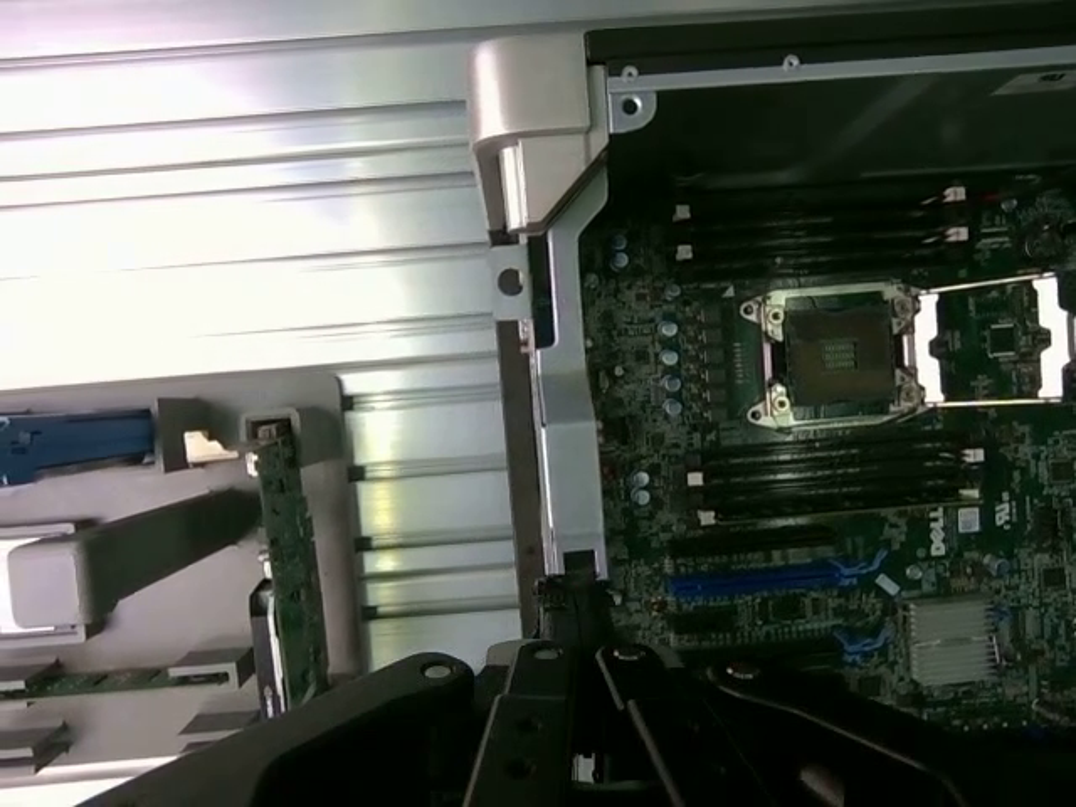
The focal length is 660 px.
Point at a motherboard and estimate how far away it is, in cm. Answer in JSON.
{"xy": [831, 385], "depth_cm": 35.3}
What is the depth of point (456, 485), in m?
0.37
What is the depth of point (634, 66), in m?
0.20
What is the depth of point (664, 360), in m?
0.35
